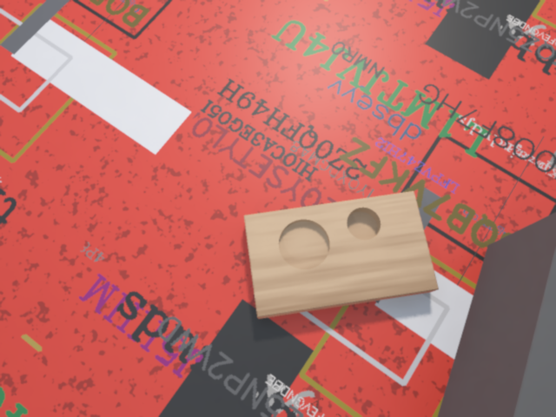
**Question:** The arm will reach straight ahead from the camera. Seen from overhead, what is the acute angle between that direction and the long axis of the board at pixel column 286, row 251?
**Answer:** 82 degrees

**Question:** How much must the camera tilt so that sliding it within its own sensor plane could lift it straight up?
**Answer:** 73 degrees

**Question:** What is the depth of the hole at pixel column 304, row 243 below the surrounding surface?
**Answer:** 5 millimeters

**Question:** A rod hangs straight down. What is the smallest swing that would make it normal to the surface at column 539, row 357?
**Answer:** 0 degrees

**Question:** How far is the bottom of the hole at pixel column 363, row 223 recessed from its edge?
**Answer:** 9 millimeters

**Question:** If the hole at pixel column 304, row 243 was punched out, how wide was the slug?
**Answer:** 29 millimeters

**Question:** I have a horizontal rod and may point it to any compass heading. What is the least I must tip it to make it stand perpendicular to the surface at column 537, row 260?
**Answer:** 0 degrees

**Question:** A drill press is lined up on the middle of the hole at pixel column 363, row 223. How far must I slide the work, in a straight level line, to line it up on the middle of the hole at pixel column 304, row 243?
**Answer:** 37 millimeters

